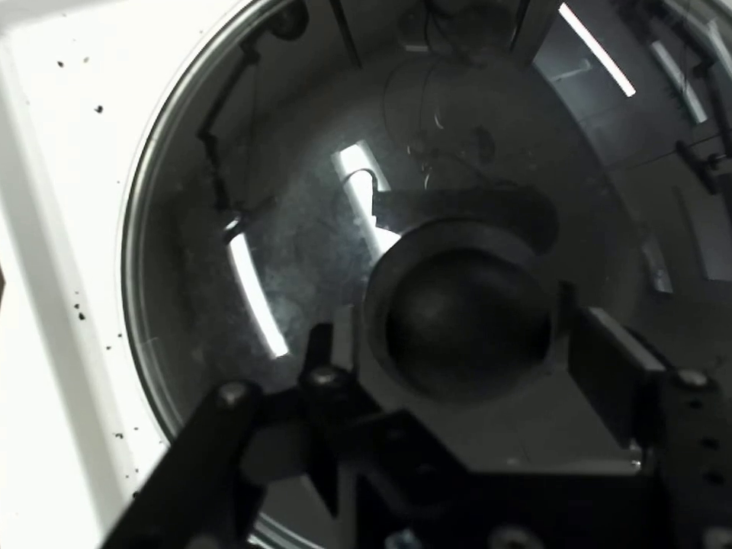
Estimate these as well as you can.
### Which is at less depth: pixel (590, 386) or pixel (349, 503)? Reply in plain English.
Pixel (349, 503) is closest.

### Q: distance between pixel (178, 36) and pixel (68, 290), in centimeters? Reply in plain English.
17.4cm

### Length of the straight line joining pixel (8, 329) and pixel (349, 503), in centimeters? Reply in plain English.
Straight line: 35.3cm.

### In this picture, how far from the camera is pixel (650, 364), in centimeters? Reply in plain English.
It's about 13.3cm away.

